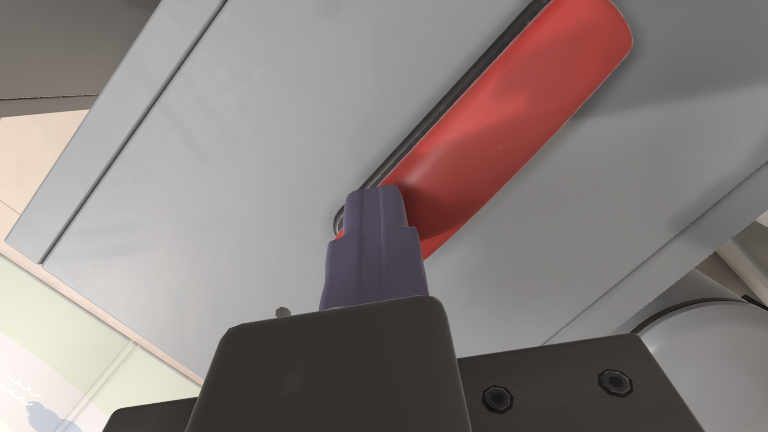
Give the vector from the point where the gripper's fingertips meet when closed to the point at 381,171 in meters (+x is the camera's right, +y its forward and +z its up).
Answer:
(0.001, 0.039, 0.022)

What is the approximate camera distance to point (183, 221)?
0.706 ft

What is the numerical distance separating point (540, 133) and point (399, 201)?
5.8 centimetres

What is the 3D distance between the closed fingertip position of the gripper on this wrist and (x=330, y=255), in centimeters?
4.2

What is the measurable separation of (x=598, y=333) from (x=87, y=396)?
1.218 meters

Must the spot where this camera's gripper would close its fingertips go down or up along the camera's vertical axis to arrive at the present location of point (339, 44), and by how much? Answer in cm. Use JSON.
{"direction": "up", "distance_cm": 7.8}

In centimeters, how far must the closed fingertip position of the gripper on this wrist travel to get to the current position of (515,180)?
8.3

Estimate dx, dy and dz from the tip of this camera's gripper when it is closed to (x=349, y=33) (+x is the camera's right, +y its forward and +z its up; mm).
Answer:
(-14, 27, 83)

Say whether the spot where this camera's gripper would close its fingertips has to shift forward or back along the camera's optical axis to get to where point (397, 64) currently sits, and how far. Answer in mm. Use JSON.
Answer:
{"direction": "forward", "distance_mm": 31}

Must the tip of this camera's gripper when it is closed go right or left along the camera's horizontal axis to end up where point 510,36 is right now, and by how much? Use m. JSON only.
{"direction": "right", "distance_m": 0.056}

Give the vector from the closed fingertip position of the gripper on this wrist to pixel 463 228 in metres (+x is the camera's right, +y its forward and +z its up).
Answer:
(0.043, 0.055, -0.006)

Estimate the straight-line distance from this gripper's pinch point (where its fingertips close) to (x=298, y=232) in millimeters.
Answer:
72

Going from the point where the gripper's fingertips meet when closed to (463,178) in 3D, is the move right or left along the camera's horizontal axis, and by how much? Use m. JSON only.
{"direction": "right", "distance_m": 0.031}

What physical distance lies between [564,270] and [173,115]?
212 millimetres

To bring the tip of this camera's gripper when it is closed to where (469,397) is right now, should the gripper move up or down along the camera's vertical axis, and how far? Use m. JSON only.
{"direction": "down", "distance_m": 0.028}

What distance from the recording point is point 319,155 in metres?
0.203

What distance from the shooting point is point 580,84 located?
14.7cm

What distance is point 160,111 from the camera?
198 mm

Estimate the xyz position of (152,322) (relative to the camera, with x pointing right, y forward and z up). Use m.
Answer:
(-0.131, 0.235, -0.060)

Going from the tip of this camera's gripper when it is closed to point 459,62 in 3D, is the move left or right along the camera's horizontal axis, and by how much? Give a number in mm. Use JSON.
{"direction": "right", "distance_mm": 36}
